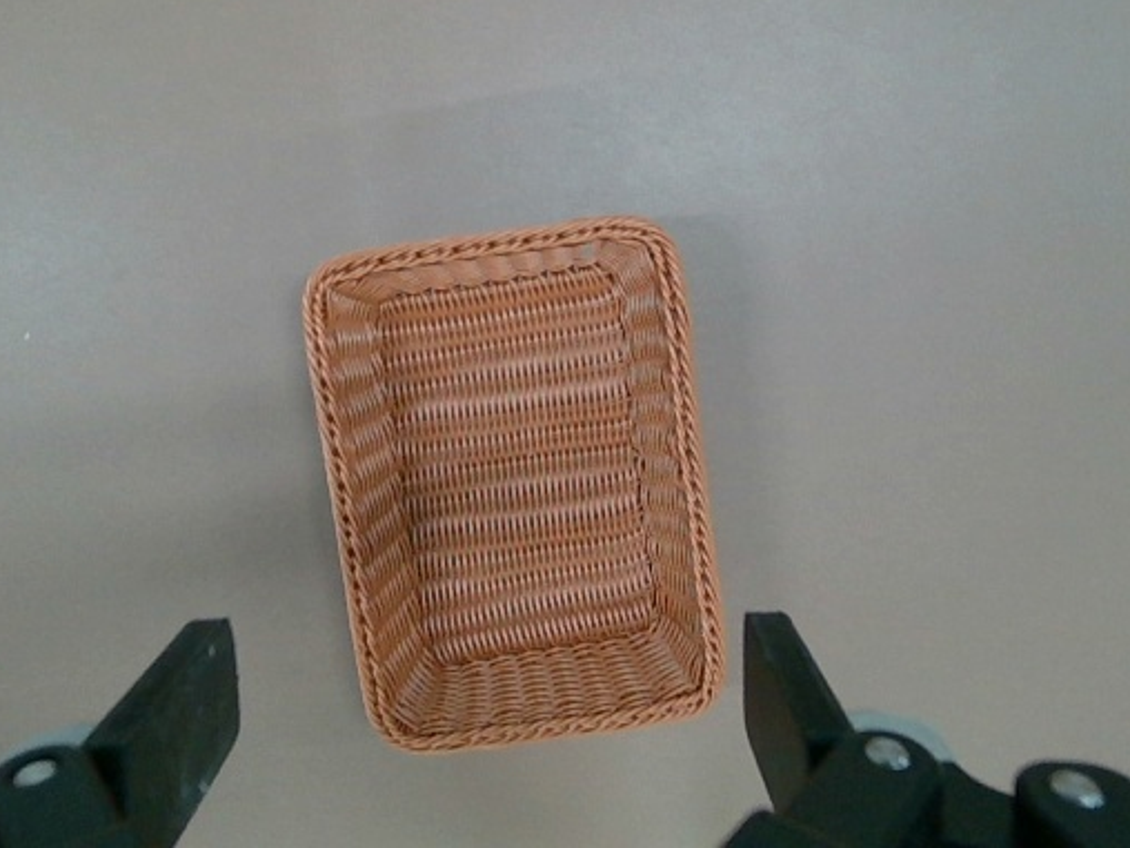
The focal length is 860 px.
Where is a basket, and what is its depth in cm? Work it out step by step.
Pixel: (506, 397)
Edges: (484, 236), (555, 734)
Span in pixels = sqrt((555 - 484)^2 + (734 - 236)^2) = 503 px
Physical span ≈ 33.9 cm
Distance from the camera = focal length * physical span / span in pixels = 860 * 33.9 / 503 = 58.0 cm
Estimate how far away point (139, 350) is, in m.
0.618
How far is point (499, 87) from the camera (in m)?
0.598
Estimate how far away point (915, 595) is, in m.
0.632
